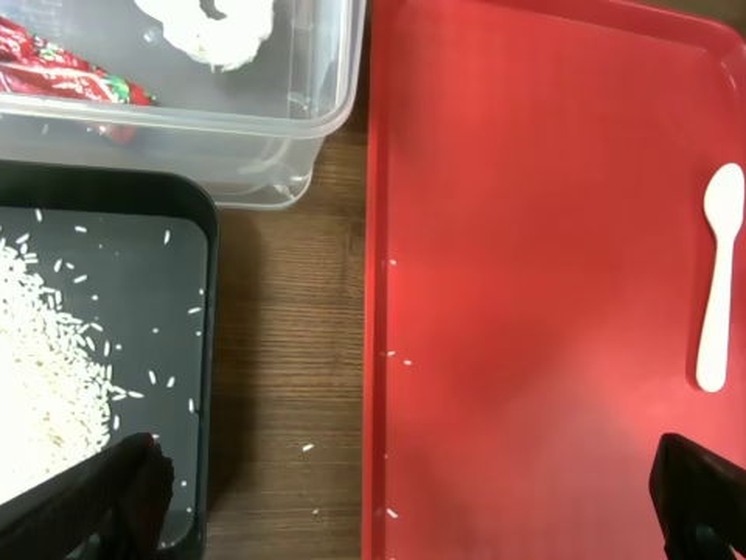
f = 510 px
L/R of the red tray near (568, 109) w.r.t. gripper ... right
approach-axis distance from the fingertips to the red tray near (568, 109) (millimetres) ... 285
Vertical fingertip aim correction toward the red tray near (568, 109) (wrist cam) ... up
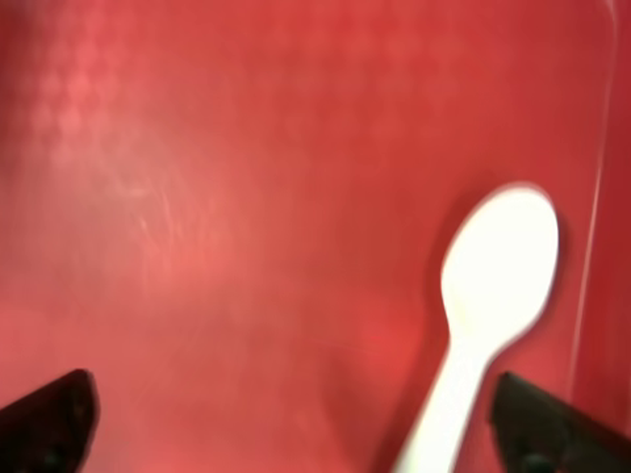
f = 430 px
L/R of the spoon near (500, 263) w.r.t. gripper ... right
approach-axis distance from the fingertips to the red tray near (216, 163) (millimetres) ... 110
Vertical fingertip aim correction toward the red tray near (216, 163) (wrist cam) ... up
